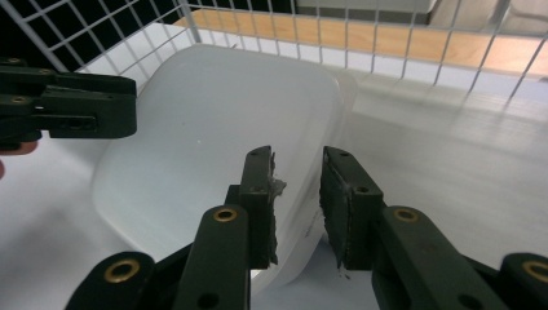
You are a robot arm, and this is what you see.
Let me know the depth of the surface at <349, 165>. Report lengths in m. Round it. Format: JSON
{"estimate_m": 0.09}
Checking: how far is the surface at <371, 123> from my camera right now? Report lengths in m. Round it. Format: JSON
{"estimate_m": 0.21}
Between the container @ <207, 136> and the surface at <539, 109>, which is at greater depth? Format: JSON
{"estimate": "surface at <539, 109>"}
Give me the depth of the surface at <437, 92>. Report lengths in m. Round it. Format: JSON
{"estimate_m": 0.22}
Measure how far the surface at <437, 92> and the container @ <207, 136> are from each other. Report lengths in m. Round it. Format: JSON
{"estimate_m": 0.18}
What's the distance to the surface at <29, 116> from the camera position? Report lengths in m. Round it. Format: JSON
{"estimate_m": 0.13}
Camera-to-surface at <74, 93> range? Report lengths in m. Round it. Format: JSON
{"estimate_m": 0.14}
